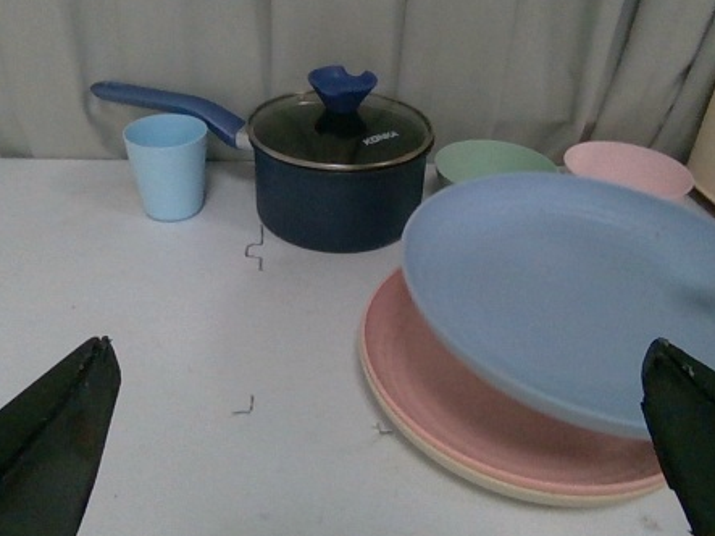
Query: Should the TCP slide left or right to align with the blue plate at (x=599, y=286)?
Result: Right, judging by the image.
Query: In the approach direction, what's the distance between the fingertips and the blue plate at (x=599, y=286)? No need to be exact.
Result: 10 inches ahead.
